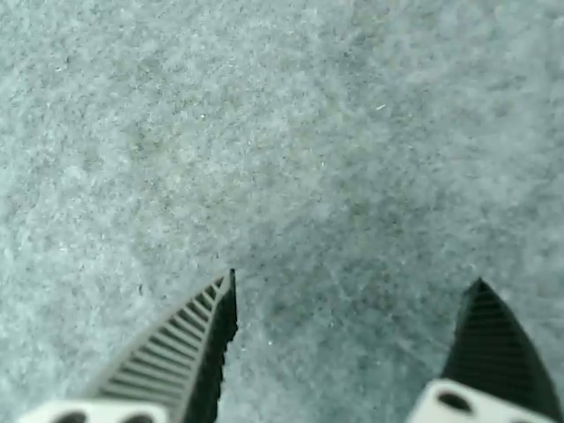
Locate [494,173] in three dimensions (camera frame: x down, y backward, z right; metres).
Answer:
(-0.013, -0.137, 0.074)

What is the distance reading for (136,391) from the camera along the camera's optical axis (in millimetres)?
78

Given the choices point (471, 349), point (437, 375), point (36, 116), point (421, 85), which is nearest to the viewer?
point (471, 349)

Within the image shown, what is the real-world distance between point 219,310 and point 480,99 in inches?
4.59

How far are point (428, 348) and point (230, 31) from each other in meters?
0.15

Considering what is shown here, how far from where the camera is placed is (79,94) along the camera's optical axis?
19.9 centimetres

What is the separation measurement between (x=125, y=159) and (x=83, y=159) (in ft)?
0.08

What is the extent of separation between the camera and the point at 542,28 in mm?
142

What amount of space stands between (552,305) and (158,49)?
0.19 meters

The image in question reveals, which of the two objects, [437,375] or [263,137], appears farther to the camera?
[263,137]

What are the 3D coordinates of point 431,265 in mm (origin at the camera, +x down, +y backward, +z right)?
(18, -137, 52)

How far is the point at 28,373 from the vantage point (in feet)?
0.57

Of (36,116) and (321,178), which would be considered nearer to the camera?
(321,178)

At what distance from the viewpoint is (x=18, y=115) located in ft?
0.69

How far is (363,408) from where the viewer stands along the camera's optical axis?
134 millimetres

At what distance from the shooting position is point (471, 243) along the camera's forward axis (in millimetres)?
134

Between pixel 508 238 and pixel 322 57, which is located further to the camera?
pixel 322 57

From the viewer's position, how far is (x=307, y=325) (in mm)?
144

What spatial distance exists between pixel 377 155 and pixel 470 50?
5.1 cm

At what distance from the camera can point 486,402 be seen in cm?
6.9

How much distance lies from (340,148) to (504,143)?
0.06 metres

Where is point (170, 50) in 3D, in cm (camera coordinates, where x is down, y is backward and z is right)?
(-7.6, -18.8, -5.2)

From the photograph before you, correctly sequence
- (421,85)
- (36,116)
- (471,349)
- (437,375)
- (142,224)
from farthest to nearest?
1. (36,116)
2. (142,224)
3. (421,85)
4. (437,375)
5. (471,349)
